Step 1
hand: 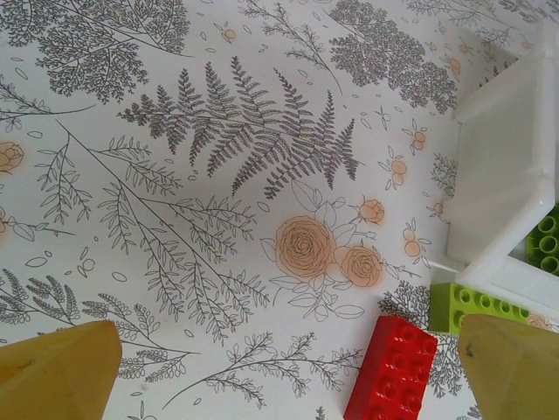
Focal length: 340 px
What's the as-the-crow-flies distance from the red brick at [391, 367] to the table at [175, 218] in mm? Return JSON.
{"estimate_mm": 148}
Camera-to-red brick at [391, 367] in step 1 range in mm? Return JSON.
{"estimate_mm": 188}
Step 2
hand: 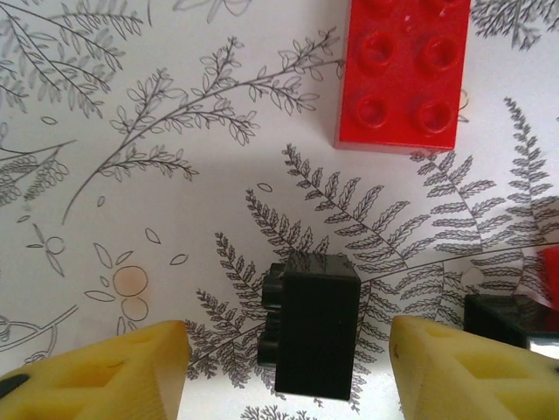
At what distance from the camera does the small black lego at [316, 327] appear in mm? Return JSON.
{"estimate_mm": 84}
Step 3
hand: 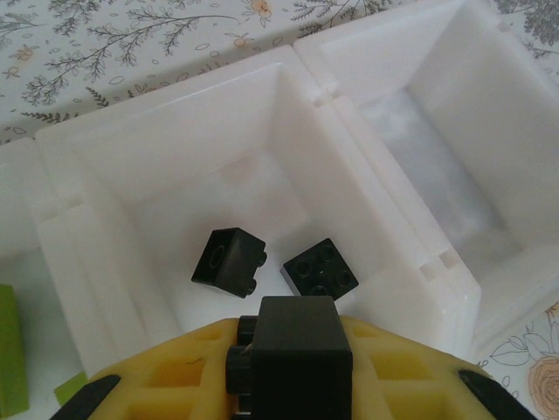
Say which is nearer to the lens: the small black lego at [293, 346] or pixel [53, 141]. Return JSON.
{"estimate": "small black lego at [293, 346]"}
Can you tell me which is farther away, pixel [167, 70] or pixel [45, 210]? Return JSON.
{"estimate": "pixel [167, 70]"}
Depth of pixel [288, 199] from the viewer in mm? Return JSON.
{"estimate_mm": 222}
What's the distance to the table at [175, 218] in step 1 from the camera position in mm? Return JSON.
{"estimate_mm": 196}
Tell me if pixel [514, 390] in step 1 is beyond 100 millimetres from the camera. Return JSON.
{"estimate": false}
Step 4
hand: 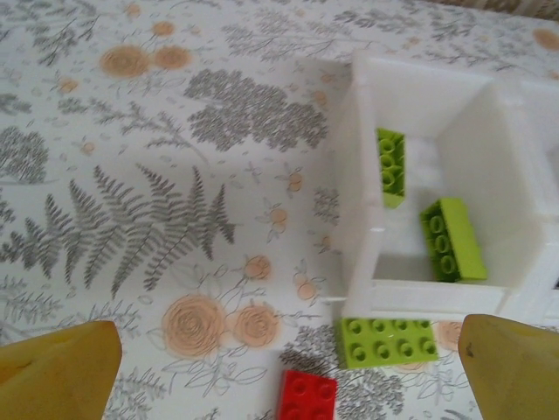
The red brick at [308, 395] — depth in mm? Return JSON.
{"estimate_mm": 198}
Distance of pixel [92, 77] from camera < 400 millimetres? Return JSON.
{"estimate": true}
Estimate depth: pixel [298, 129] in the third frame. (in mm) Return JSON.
{"estimate_mm": 174}
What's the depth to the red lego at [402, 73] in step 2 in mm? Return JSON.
{"estimate_mm": 91}
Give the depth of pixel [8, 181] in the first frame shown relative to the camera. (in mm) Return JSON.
{"estimate_mm": 176}
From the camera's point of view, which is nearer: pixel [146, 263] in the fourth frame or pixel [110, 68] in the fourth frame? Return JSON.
{"estimate": "pixel [146, 263] in the fourth frame"}
